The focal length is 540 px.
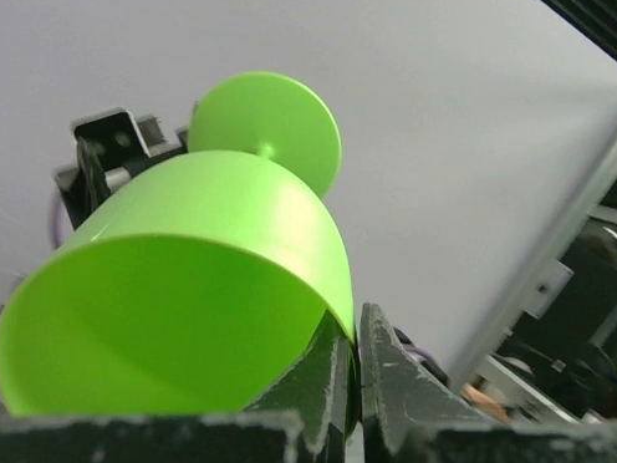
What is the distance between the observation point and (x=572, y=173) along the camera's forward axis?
2.697ft

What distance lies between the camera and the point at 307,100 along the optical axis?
0.26 metres

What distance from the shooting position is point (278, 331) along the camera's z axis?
7.18 inches

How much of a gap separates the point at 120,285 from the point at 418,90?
2.323ft

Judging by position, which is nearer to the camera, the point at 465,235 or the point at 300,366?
the point at 300,366

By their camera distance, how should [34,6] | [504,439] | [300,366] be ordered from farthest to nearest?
[34,6] → [300,366] → [504,439]

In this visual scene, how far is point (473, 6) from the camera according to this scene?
2.552 ft

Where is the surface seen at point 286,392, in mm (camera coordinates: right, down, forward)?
(-3, 26, 86)

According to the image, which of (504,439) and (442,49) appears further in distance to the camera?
(442,49)

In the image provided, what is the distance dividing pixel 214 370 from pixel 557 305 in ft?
3.10

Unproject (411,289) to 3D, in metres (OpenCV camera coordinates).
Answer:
(0.166, 0.093, 0.847)

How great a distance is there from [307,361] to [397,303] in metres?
0.77

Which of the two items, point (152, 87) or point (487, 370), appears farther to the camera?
point (487, 370)

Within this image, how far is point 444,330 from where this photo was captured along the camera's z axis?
86.0 centimetres

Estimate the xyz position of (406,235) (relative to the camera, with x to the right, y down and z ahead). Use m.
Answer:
(0.155, 0.007, 0.834)

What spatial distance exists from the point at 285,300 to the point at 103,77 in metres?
0.71

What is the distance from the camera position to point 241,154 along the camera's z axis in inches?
6.22

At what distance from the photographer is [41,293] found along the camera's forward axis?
0.14 metres

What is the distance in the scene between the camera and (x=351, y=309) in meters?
0.13

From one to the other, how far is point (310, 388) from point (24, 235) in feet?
2.80

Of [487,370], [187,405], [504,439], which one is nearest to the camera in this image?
[504,439]

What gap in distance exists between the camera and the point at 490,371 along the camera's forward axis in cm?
97.2

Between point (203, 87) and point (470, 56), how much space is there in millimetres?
396
